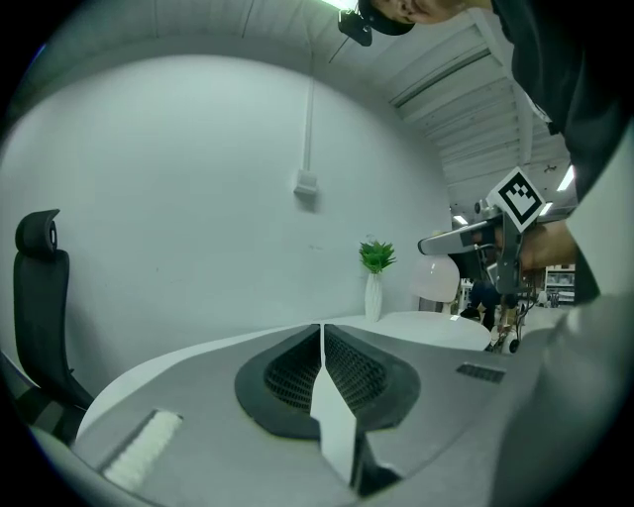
farther item, point x=354, y=372 vs point x=316, y=187 = Point x=316, y=187.
distance camera to point x=348, y=260 = 702 millimeters.
depth margin point x=250, y=146 over point x=186, y=271 = 93 millimeters.
point x=316, y=187 distance from point x=250, y=146 = 327 millimeters.
sensor-to-point x=313, y=251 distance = 622 millimeters.
point x=288, y=290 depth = 569 millimeters.
